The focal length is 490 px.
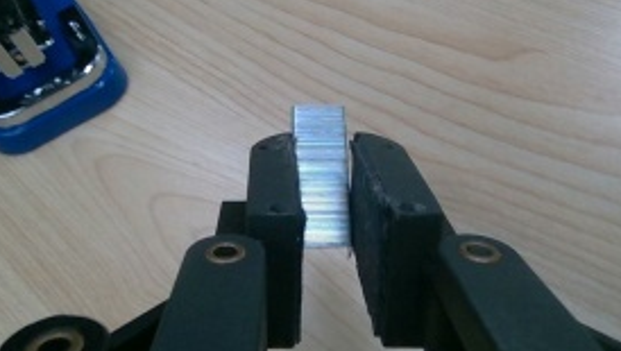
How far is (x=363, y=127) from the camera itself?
0.577 feet

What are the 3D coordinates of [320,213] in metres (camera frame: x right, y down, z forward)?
(0.002, 0.007, 0.094)

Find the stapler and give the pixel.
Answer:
(19, 50)

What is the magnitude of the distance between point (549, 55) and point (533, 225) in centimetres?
7.2

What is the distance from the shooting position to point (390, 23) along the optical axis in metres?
0.203

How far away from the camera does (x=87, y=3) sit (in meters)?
0.232

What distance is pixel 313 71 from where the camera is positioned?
0.631ft

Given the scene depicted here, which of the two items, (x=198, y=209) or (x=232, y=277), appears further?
(x=198, y=209)

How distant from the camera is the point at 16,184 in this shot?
0.177 metres

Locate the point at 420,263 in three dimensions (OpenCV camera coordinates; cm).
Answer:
(1.6, 1.3, 7.5)

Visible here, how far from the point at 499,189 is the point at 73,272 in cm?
13.8

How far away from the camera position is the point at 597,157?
161 mm

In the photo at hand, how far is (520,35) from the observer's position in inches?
7.58

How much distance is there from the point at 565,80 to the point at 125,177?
0.161m

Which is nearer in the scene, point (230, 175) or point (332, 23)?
point (230, 175)

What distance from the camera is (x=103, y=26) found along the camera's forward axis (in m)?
0.221

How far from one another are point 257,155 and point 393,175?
0.082ft

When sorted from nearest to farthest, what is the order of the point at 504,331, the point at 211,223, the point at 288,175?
1. the point at 504,331
2. the point at 288,175
3. the point at 211,223
